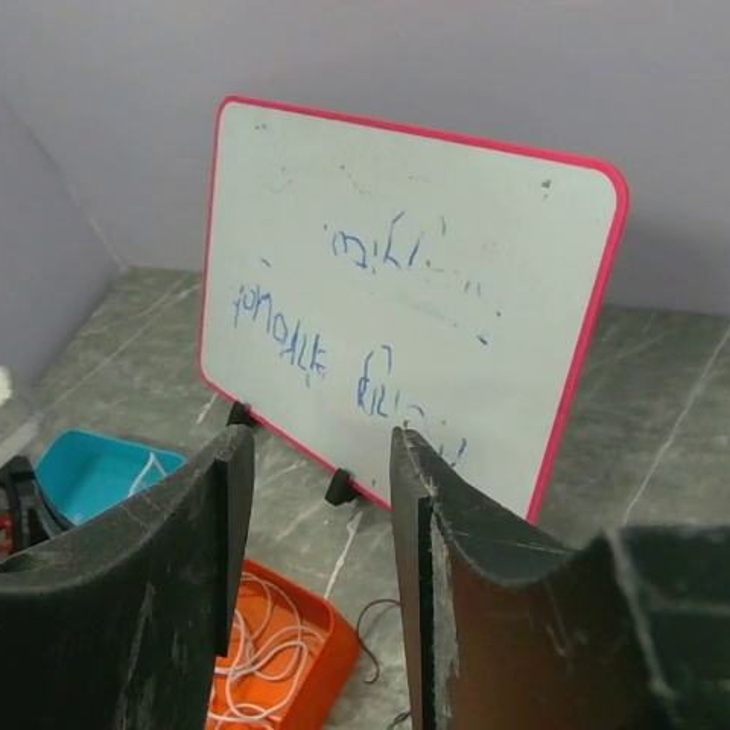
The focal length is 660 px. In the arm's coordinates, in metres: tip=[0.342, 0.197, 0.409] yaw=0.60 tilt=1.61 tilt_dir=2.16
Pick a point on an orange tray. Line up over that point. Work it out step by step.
Orange tray: at (332, 657)
Spot straight below the gripper: below the picture
Offset right in the picture ≈ -0.116 m
Offset up in the picture ≈ 0.076 m
Picture right, in the arm's axes = (cos(yaw), sin(yaw)) = (cos(0.60), sin(0.60)) = (0.825, 0.565)
Picture up, in the arm's axes = (-sin(yaw), cos(yaw)) = (-0.565, 0.825)
Move = offset right × picture right + offset up × picture up = -0.116 × (0.825, 0.565) + 0.076 × (-0.565, 0.825) = (-0.139, -0.003) m
New position = tip + move = (0.342, 0.197) + (-0.139, -0.003) = (0.203, 0.194) m
Length of the move = √((-0.139)² + (-0.003)²) = 0.139 m
Lined up before the move (within 0.02 m)? 0.139 ≥ 0.02, so no
